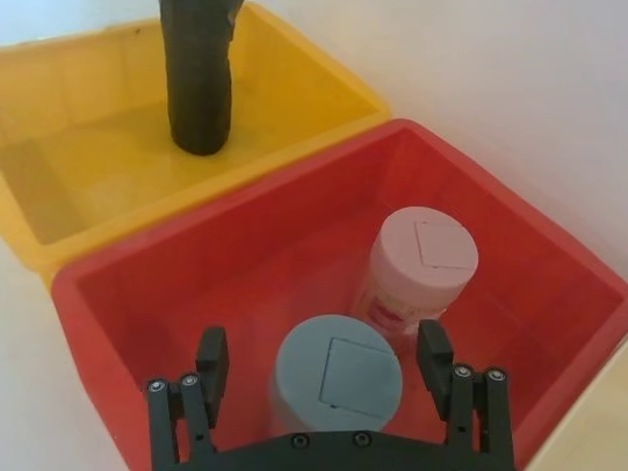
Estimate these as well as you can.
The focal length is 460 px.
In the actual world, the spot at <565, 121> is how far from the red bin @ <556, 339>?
Approximately 14.6 centimetres
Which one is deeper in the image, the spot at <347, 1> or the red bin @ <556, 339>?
The spot at <347, 1>
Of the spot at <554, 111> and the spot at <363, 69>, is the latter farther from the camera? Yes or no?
Yes
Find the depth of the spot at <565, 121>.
Approximately 31.0 centimetres
